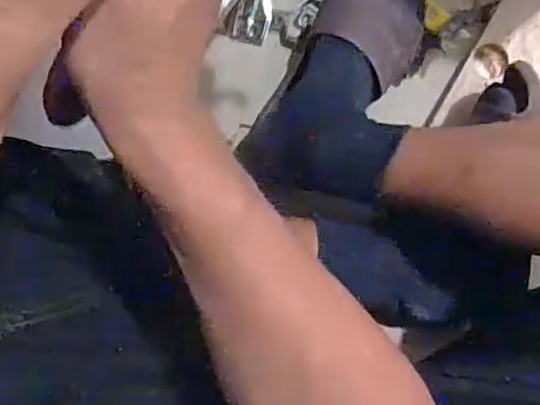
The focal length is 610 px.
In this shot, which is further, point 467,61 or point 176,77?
point 467,61

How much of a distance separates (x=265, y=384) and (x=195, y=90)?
0.140 meters

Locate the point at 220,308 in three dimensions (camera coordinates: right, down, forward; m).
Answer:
(-0.022, 0.047, 0.301)

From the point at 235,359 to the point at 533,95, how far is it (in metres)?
0.306

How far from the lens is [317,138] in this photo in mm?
531

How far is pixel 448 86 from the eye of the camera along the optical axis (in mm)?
571

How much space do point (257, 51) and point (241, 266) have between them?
1.154 ft

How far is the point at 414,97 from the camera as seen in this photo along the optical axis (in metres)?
0.580

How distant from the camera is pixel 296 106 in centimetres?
54.3

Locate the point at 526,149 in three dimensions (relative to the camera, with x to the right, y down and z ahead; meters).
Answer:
(0.177, -0.037, 0.402)

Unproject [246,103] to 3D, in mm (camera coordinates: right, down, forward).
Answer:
(-22, -101, 601)

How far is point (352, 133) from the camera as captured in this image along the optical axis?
1.689ft

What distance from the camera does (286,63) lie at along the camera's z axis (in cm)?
59.1

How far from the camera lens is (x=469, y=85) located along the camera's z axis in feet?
1.850

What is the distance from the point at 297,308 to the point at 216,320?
0.039 meters

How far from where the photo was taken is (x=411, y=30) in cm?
53.9

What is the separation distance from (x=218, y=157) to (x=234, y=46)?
339 millimetres

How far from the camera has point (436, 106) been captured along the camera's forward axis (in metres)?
0.574

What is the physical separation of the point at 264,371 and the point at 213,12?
16.7 centimetres
